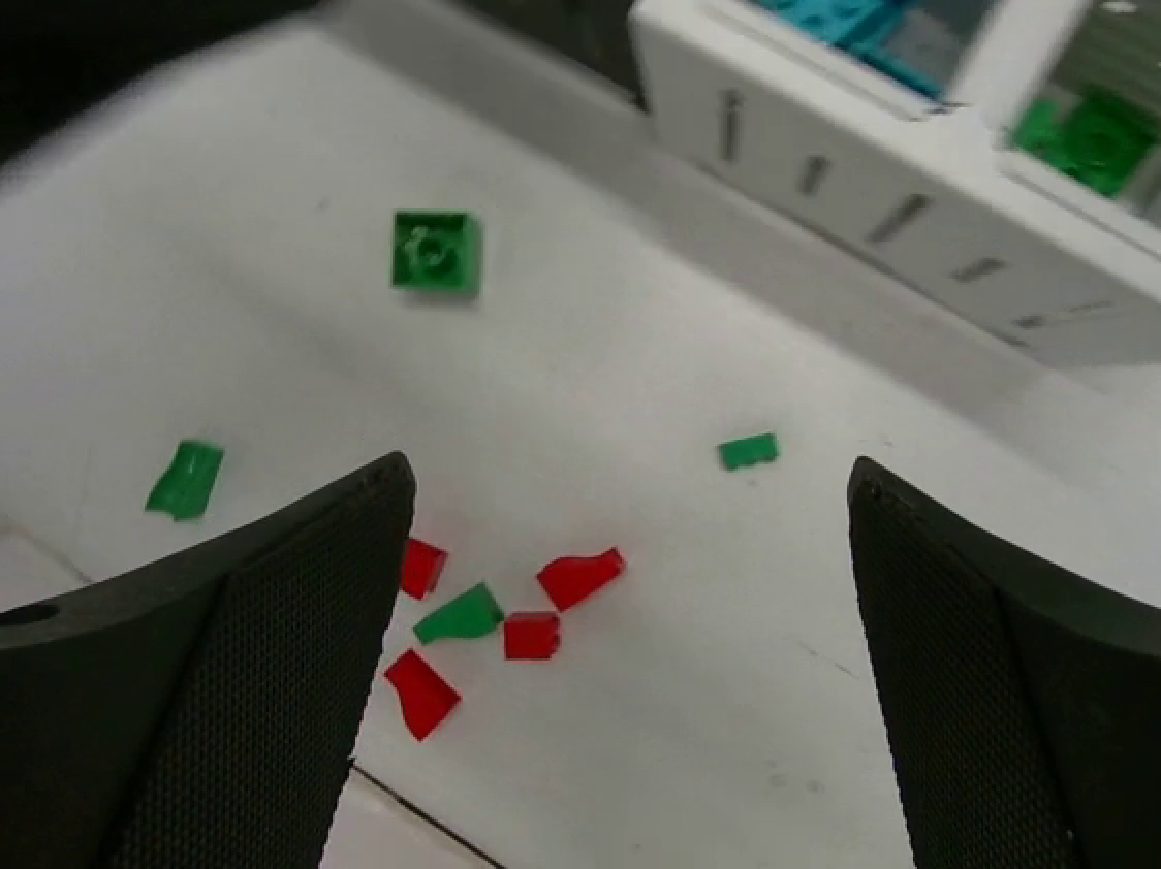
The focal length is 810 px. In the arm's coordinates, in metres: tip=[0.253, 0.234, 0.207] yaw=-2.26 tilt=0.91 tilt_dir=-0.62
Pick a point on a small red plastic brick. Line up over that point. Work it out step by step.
Small red plastic brick: at (571, 578)
Where the gripper would land: (684, 434)
Gap right in the image ~ -0.046 m
Gap up in the image ~ -0.060 m
Image right, in the arm's axes = (cos(yaw), sin(yaw)) = (cos(-2.26), sin(-2.26)) = (-0.636, -0.772)
Image up, in the arm's axes = (-sin(yaw), cos(yaw)) = (0.772, -0.636)
Move = gap right * image right + gap up * image up = -0.046 * (-0.636, -0.772) + (-0.060) * (0.772, -0.636) = (-0.017, 0.074) m
New position = tip + move = (0.253, 0.234) + (-0.017, 0.074) = (0.236, 0.308) m
Length of the move = sqrt((-0.017)**2 + 0.074**2) = 0.076 m
Lined up to begin with (within 0.02 m)? 0.076 >= 0.02, so no
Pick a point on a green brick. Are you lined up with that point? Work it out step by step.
Green brick: at (438, 244)
Where the gripper would land: (684, 434)
Gap right in the image ~ -0.101 m
Gap up in the image ~ 0.077 m
Image right, in the arm's axes = (cos(yaw), sin(yaw)) = (cos(-2.26), sin(-2.26)) = (-0.636, -0.772)
Image up, in the arm's axes = (-sin(yaw), cos(yaw)) = (0.772, -0.636)
Move = gap right * image right + gap up * image up = -0.101 * (-0.636, -0.772) + 0.077 * (0.772, -0.636) = (0.124, 0.029) m
New position = tip + move = (0.253, 0.234) + (0.124, 0.029) = (0.377, 0.263) m
Length of the move = sqrt(0.124**2 + 0.029**2) = 0.127 m
Lined up (within 0.02 m)? 0.127 >= 0.02, so no
